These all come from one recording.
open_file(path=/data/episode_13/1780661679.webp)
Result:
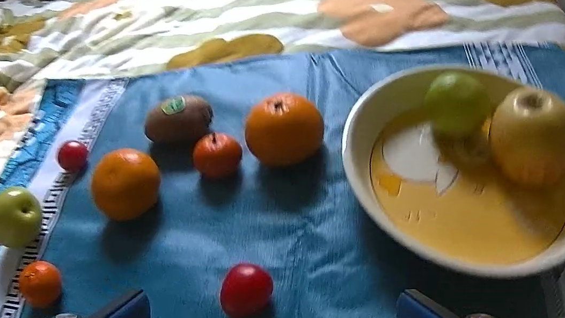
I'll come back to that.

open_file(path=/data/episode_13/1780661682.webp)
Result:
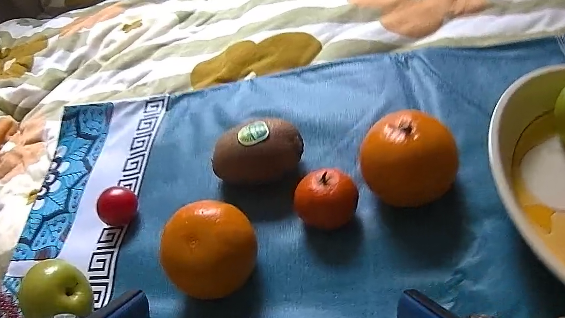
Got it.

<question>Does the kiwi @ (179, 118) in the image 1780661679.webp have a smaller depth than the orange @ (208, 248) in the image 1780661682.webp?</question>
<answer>no</answer>
